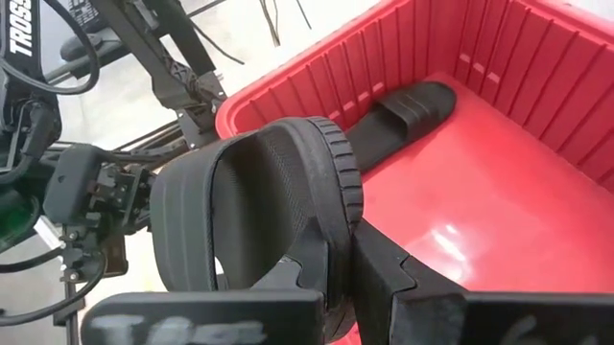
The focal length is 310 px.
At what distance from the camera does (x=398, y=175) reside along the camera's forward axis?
538 millimetres

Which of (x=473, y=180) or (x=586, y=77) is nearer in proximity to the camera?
(x=586, y=77)

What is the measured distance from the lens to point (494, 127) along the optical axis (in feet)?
1.753

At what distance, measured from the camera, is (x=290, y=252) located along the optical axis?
0.076m

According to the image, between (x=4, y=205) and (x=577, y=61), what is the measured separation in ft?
2.069

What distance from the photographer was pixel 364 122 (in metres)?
0.577

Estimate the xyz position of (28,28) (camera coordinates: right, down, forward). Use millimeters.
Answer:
(-259, -134, 285)

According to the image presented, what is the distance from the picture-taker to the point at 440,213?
1.613 feet

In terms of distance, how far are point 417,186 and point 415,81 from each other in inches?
7.98

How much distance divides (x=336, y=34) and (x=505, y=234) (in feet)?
1.255

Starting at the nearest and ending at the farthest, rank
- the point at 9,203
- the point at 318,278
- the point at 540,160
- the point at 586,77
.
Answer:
the point at 318,278, the point at 9,203, the point at 586,77, the point at 540,160

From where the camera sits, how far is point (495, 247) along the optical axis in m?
0.450

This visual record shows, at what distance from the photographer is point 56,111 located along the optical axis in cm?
28.5

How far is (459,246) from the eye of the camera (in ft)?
1.520

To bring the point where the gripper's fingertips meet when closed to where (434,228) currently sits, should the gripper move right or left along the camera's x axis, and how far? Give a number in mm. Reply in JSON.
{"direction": "right", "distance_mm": 184}

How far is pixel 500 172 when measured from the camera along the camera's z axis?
49.7 cm

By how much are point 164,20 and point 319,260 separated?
1.751ft

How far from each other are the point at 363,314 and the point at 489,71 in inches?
22.74

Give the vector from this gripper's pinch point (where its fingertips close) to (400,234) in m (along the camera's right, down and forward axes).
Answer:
(0.134, 0.078, 0.383)

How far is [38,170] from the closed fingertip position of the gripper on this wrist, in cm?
29.6

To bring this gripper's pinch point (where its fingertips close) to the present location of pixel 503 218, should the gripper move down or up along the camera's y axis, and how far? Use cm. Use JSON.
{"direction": "down", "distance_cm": 5.0}

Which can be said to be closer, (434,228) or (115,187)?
(115,187)

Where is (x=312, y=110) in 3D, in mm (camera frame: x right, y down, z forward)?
(5, -104, 518)

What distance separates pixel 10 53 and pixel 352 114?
0.455 meters

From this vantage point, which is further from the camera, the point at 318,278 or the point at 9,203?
the point at 9,203

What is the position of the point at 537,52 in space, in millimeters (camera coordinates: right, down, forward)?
(324, -172, 437)

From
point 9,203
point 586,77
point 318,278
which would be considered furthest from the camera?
point 586,77
